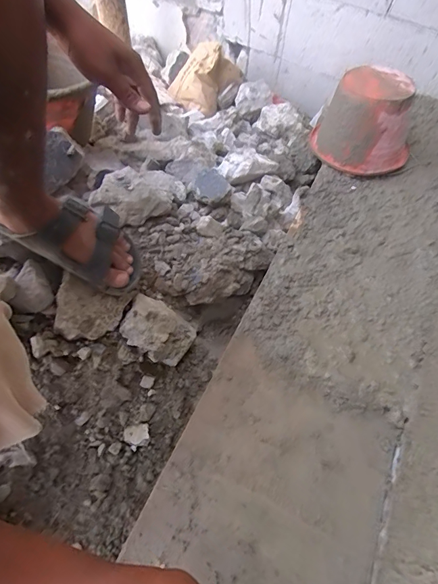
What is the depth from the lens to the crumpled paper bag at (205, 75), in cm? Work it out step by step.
Edges: (222, 46), (174, 101)
Real size across the view ≈ 22.9 cm
Size in pixels = √((222 − 174)² + (101 − 46)²) = 73 px
Focal length ≈ 380 px
Depth = focal length × real size ÷ size in pixels = 380 × 22.9 ÷ 73 = 119.2 cm
